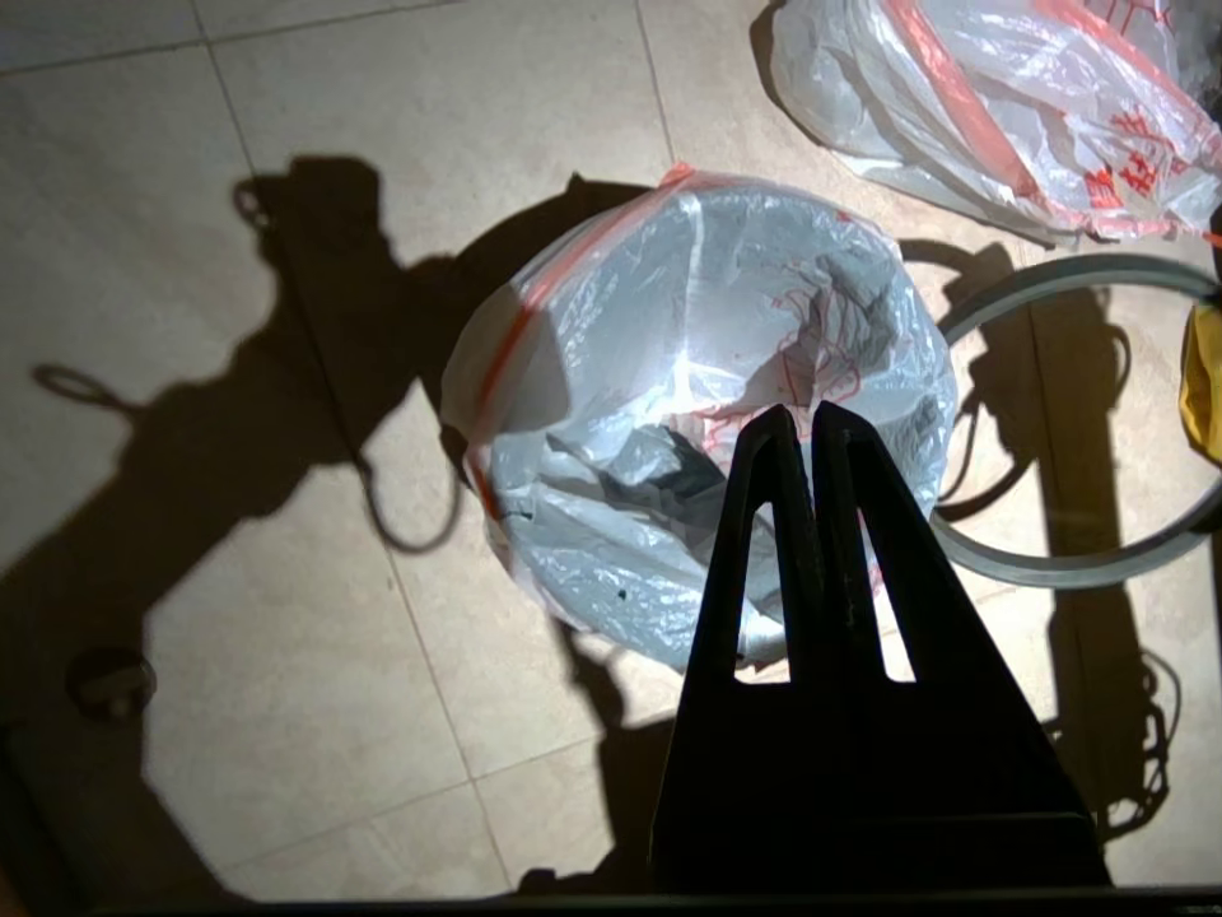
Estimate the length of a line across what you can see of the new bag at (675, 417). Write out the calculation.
Actual size: about 25.3 cm
Opposite edges: (489, 541), (904, 267)
Apparent size = sqrt((904 - 489)^2 + (541 - 267)^2) = 497 px
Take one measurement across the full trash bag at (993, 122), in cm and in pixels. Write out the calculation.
Actual size: about 30.4 cm
Opposite edges: (796, 122), (1216, 122)
Apparent size = 1216 - 796 = 420 px
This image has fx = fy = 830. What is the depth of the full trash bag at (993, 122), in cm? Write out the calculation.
Distance from the camera = focal length * actual size / apparent size = 830 * 30.4 / 420 = 60.1 cm
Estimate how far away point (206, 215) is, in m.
0.59
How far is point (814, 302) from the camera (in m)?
0.47
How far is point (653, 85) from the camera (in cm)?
65.4
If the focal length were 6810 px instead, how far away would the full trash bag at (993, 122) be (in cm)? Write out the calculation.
Distance from the camera = focal length * actual size / apparent size = 6810 * 30.4 / 420 = 492.9 cm
